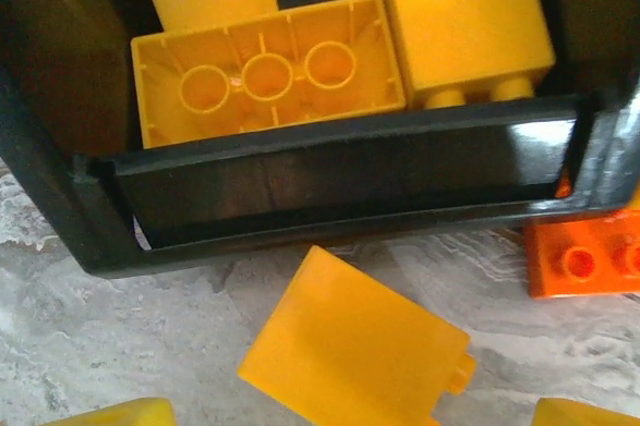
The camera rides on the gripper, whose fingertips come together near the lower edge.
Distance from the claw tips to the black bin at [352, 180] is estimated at 2 in.
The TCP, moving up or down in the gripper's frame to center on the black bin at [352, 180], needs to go 2 in up.
